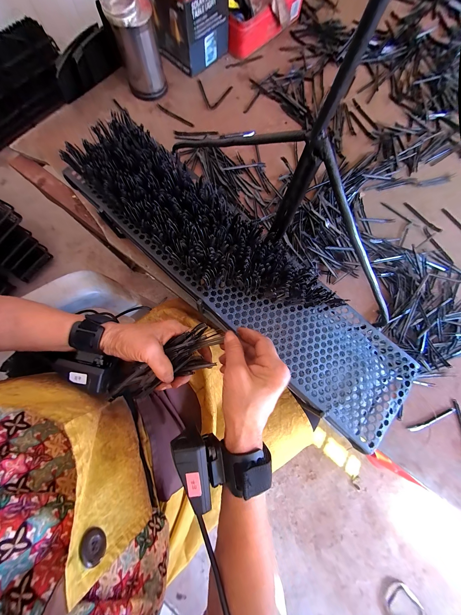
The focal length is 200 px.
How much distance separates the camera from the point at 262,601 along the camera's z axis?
168 mm

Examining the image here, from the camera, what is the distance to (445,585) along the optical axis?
757 millimetres

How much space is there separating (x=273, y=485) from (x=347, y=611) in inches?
19.19

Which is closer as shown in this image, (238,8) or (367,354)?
(367,354)

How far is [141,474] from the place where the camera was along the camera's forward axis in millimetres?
240

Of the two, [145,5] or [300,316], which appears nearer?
[300,316]

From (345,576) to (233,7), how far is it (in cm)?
173.6

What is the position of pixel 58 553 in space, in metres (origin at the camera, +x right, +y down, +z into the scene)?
(-0.139, 0.199, 0.163)

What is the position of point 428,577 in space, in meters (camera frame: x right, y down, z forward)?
(0.742, 1.015, 0.758)

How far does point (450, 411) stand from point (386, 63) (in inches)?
31.35

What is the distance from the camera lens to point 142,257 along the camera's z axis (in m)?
0.374

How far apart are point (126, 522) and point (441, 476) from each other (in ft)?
1.579

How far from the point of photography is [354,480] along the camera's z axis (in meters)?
0.816

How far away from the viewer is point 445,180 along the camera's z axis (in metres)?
0.459

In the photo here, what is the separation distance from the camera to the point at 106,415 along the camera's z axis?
0.263m

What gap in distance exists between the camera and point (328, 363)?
0.284 meters

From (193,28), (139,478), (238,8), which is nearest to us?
(139,478)

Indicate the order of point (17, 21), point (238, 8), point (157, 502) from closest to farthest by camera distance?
1. point (157, 502)
2. point (238, 8)
3. point (17, 21)

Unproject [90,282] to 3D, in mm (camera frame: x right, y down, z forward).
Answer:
(-211, -38, 304)

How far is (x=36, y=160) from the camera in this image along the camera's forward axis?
1.345ft

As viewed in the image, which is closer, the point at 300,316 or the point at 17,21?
the point at 300,316

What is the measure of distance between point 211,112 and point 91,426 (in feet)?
2.079

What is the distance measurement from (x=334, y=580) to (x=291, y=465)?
39.7 cm
